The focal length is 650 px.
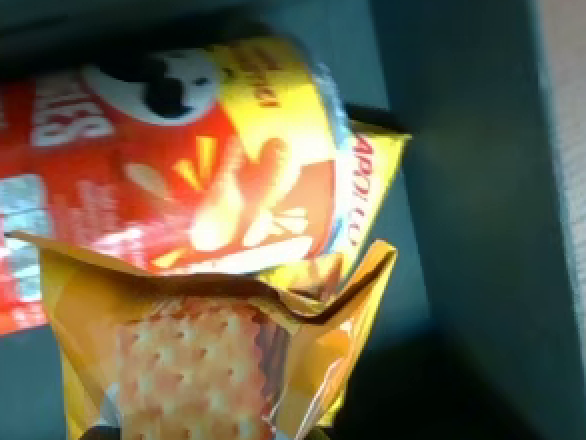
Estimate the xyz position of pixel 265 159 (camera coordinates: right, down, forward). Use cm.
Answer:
(-0.7, -1.5, 16.2)

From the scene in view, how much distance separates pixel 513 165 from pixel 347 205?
6.1 cm

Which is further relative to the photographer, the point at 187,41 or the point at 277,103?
the point at 187,41

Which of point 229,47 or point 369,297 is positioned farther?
point 229,47

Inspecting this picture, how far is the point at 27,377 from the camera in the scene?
21.0cm

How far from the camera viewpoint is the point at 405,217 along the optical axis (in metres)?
0.26

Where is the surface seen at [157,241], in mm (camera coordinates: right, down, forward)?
(-33, 5, 154)

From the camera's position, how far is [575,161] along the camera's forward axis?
297 millimetres

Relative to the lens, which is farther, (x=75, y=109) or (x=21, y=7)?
(x=75, y=109)

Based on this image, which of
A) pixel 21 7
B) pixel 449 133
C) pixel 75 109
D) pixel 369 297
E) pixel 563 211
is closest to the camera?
pixel 369 297

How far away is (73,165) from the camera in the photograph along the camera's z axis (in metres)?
0.14

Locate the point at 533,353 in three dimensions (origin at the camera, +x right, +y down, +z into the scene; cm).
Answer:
(7.7, 4.4, 22.3)

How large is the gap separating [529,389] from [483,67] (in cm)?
10.8

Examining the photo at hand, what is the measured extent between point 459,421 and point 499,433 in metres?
0.01

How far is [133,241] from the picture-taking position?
0.15m

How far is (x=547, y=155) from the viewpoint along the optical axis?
19.3cm

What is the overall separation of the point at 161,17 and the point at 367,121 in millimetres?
106

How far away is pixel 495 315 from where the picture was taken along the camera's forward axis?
0.24 metres

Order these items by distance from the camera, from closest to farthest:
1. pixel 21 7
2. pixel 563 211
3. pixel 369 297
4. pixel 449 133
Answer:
pixel 369 297, pixel 21 7, pixel 563 211, pixel 449 133

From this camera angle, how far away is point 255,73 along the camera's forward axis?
16.8 centimetres

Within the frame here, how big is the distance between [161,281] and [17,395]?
0.14 m

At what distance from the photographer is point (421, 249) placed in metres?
0.26
